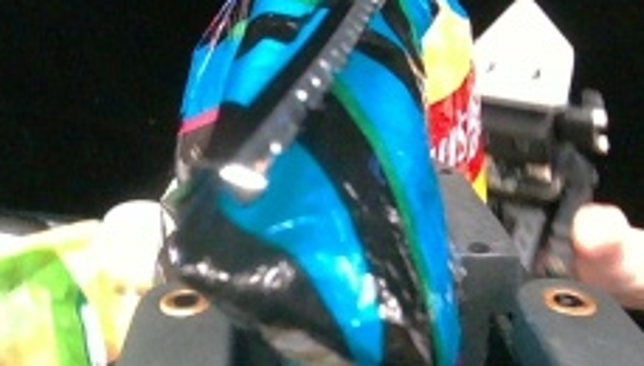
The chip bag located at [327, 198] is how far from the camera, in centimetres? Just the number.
6.7
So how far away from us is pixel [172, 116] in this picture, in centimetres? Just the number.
123.3
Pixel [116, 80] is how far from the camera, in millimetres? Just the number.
1196
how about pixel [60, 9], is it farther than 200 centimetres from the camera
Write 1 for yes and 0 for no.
0
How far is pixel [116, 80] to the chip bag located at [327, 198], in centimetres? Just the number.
122.1
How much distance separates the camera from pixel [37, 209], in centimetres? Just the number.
138.8
